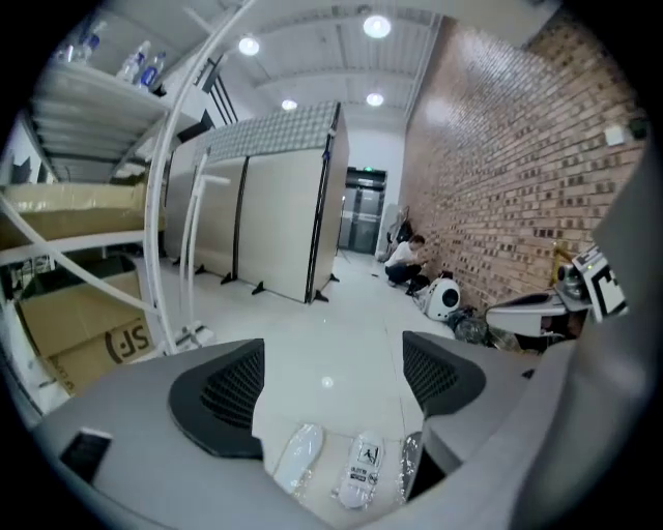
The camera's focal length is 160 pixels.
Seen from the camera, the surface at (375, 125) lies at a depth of 4.0 m.
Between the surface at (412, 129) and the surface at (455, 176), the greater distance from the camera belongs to the surface at (412, 129).
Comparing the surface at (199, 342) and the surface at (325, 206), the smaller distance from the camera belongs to the surface at (199, 342).
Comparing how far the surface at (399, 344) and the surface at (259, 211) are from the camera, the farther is the surface at (259, 211).
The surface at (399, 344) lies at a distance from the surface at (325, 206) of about 1.2 m.
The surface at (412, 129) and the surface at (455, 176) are 2.6 m apart.
